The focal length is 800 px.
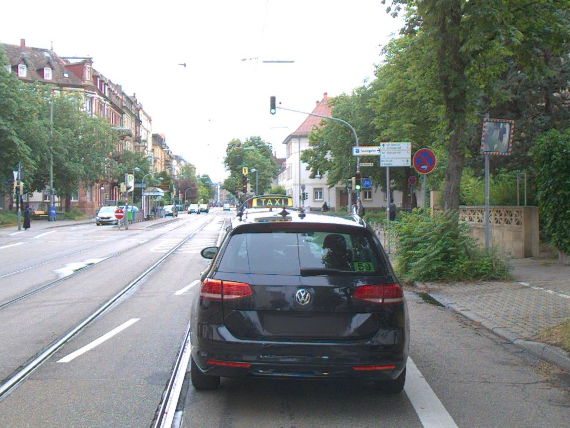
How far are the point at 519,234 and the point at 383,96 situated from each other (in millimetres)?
24525

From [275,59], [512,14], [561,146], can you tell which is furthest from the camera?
[275,59]

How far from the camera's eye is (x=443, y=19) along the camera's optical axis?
1709cm

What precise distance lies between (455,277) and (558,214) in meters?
4.41

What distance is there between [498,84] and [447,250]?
6640 millimetres

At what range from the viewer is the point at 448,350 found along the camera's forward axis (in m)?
9.07

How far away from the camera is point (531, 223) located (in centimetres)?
2275

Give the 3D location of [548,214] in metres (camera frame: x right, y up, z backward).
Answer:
(6.57, -0.01, -19.93)

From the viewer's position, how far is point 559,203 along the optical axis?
1950 cm

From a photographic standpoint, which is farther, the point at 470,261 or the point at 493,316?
the point at 470,261

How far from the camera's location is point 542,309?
40.3 feet

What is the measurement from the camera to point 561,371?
8121mm

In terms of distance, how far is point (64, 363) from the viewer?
7807 mm

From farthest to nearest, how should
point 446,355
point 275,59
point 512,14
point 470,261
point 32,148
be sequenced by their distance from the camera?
point 32,148
point 275,59
point 470,261
point 512,14
point 446,355

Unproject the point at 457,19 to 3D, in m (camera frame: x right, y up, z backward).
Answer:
(3.87, 4.14, -17.88)

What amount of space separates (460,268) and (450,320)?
5557 millimetres

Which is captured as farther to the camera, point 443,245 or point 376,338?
point 443,245

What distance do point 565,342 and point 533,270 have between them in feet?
33.6

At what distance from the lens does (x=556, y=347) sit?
8.57 metres

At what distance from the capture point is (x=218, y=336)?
19.4 ft

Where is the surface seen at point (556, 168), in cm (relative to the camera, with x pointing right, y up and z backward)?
(647, 102, -1911)

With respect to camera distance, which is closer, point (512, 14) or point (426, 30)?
point (512, 14)

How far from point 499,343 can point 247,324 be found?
4.73 metres
